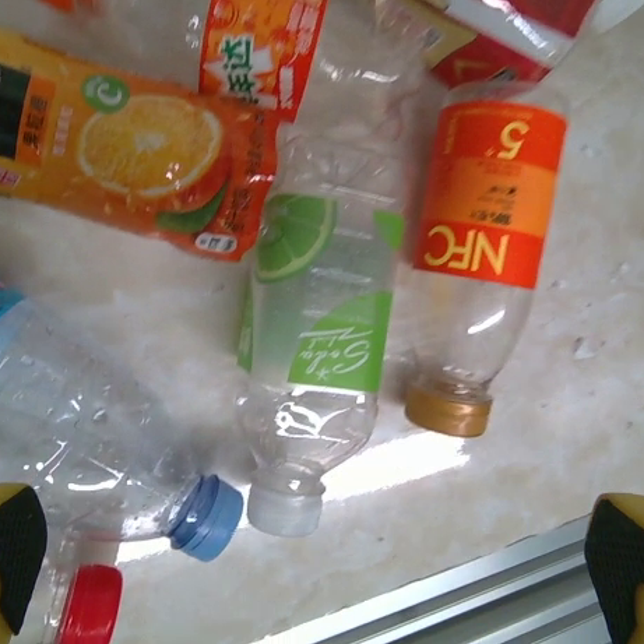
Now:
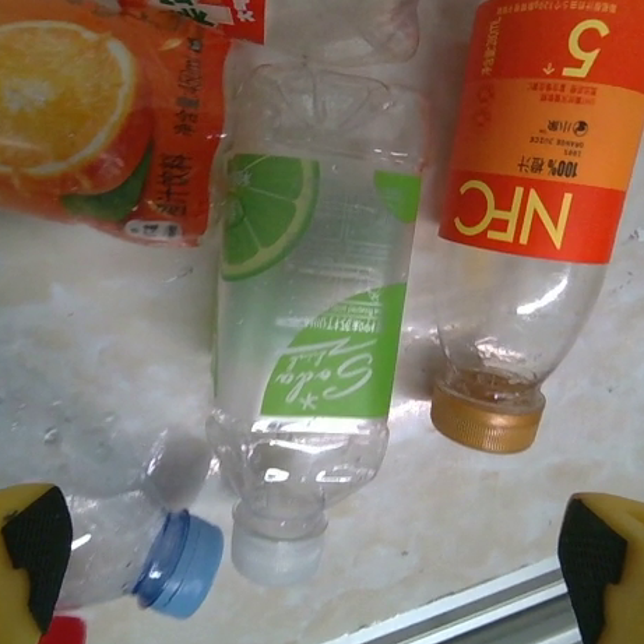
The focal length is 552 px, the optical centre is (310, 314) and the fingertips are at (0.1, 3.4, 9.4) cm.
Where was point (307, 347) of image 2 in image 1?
[323, 332]
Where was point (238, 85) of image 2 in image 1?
[282, 148]
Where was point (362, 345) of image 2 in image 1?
[362, 334]
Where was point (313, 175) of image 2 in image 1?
[332, 210]
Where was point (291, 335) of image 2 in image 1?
[312, 323]
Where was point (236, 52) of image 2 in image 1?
[283, 126]
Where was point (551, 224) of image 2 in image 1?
[493, 257]
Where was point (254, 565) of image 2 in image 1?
[268, 520]
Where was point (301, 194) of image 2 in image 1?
[323, 223]
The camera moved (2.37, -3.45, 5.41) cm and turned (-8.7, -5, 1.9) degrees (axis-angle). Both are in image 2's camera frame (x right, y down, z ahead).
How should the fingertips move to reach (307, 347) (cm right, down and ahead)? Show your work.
Same point in image 1: (323, 332)
Lens distortion: small
Without the rotation = (323, 332) rotated by (8.7, 5, -1.9) degrees = (371, 246)
Shift in y = 246 - 347 = -101 px
Pixels from centre = 246 - 314 = -68 px
Depth = (focal length * move down - pixels from centre * move ahead) / shift = (552 * (-3.45) - (-68) * 5.41) / (-101) = (-1904.4 - (-367.88)) / (-101) = -1536.52 / (-101) = 15.2 cm
Right of the camera = (x - centre x) * depth / focal length = (307 - 310) * 15.2 / 552 = -0.1 cm
Down from the camera = (y - centre y) * depth / focal length = (347 - 314) * 15.2 / 552 = 0.9 cm
From the fingertips = (right, down, depth) - fingertips = (-0.1, 0.9, 15.2) - (0.1, 3.4, 9.4) = (-0.2, -2.5, 5.8) cm
Between the fingers? no
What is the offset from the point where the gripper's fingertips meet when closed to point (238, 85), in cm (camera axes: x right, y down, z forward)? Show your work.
Same point in image 1: (282, 148)
Lens distortion: small
Without the rotation = (282, 148) rotated by (8.7, 5, -1.9) degrees = (323, 52)
Shift in x = 323 - 238 = 85 px
Pixels from centre = 323 - 310 = 13 px
Depth = (focal length * move right - pixels from centre * move ahead) / shift = (552 * 2.37 - 13 * 5.41) / 85 = (1308.24 - 70.33) / 85 = 1237.91 / 85 = 14.6 cm
Right of the camera = (x - centre x) * depth / focal length = (238 - 310) * 14.6 / 552 = -1.9 cm
Down from the camera = (y - centre y) * depth / focal length = (85 - 314) * 14.6 / 552 = -6.1 cm
From the fingertips = (right, down, depth) - fingertips = (-1.9, -6.1, 14.6) - (0.1, 3.4, 9.4) = (-2.0, -9.5, 5.2) cm
Between the fingers? no
